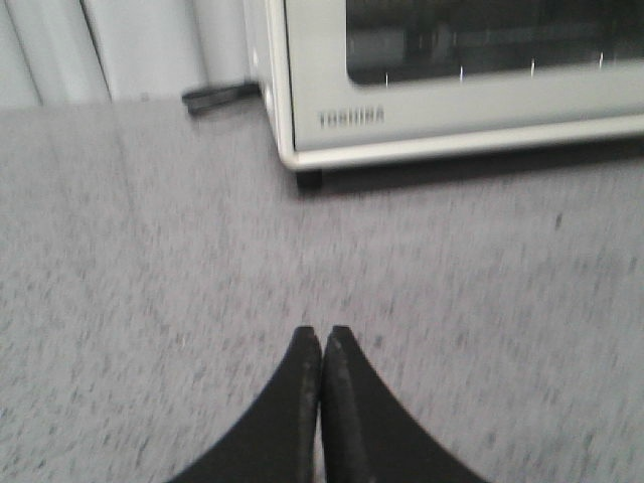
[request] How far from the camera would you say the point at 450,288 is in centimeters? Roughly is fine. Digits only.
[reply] 24
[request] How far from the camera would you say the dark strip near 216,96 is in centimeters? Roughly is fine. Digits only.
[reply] 51
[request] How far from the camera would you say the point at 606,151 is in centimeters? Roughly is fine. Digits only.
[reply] 37
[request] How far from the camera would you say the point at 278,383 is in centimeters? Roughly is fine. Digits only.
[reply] 9
